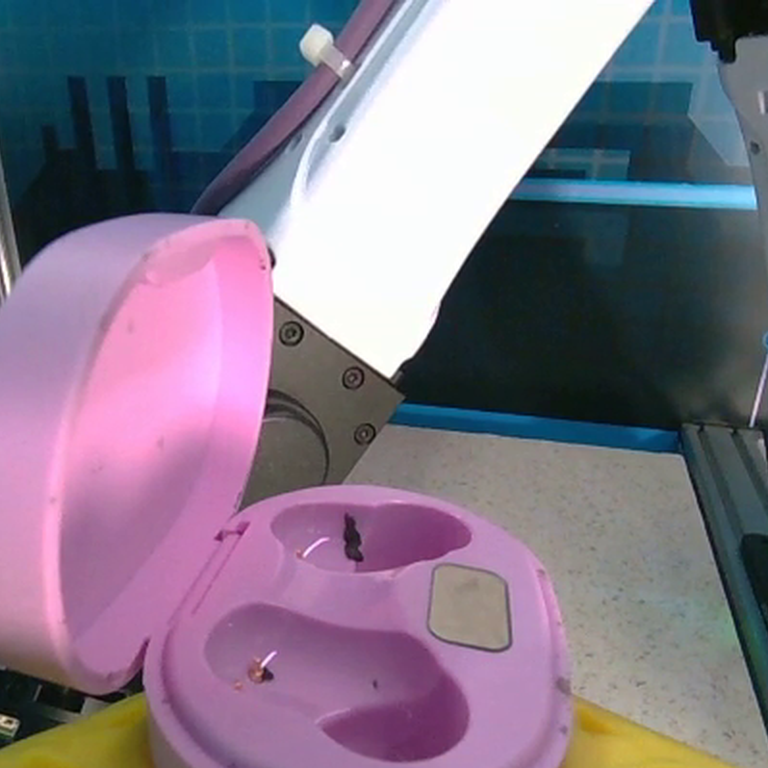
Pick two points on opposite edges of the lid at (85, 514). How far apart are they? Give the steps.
Real size ≈ 3.9 cm
Edge pixels: (44, 678), (160, 217)
Apparent size = √((160 - 44)² + (678 - 217)²) = 475 px
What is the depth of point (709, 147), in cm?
61.2
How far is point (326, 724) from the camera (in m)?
0.07
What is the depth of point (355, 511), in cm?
9.6
